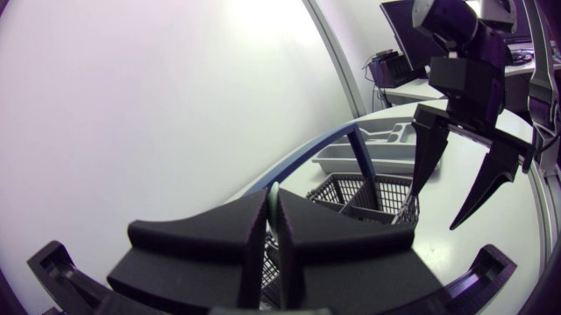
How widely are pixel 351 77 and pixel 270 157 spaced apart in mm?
553

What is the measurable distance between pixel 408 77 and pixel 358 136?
4.198 feet

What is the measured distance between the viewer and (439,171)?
320 millimetres

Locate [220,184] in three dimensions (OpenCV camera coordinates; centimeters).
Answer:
(-19.3, 15.5, 71.4)

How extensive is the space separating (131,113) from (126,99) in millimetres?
52

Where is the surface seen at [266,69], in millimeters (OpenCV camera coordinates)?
(-29, -345, 892)

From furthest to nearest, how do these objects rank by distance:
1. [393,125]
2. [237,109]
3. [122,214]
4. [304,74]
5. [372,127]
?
[304,74]
[237,109]
[372,127]
[393,125]
[122,214]

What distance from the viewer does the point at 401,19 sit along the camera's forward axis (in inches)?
32.69

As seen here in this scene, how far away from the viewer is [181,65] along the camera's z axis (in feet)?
2.126

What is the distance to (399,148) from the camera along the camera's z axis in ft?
1.413

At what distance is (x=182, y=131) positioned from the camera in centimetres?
64.5

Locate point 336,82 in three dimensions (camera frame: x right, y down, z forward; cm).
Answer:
(42.6, -40.2, 123.6)

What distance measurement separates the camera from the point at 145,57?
56.3 cm

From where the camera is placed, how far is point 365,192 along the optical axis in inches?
9.87

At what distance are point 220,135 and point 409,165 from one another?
626mm

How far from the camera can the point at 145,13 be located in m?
0.547

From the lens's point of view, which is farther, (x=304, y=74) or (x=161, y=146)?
(x=304, y=74)

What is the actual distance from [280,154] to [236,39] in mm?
563

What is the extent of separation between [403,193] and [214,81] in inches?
28.36

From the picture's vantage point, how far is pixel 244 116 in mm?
803

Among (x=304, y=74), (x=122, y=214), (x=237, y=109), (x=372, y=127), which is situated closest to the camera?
(x=122, y=214)

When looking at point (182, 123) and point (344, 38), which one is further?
point (344, 38)

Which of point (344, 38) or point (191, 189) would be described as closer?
point (191, 189)
